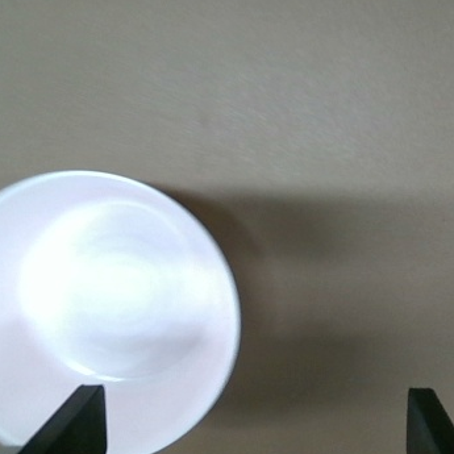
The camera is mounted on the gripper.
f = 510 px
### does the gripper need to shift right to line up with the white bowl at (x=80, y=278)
No.

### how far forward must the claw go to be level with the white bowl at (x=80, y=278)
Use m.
0.079 m.

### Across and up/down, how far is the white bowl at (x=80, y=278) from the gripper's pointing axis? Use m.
Left: 0.090 m, then up: 0.020 m.

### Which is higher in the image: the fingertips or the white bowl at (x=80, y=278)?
The white bowl at (x=80, y=278).

